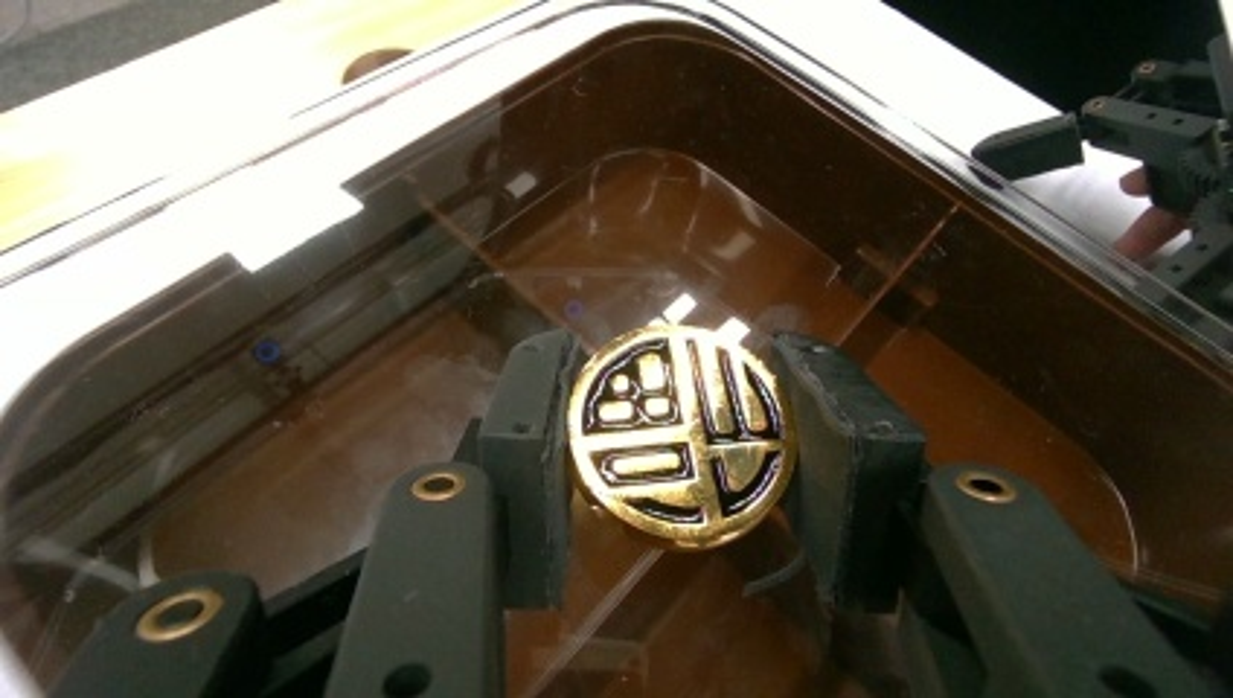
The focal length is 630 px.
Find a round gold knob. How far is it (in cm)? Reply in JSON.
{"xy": [681, 437], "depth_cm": 8.8}
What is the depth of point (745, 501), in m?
0.084
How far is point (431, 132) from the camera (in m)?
0.189
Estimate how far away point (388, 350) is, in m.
0.214
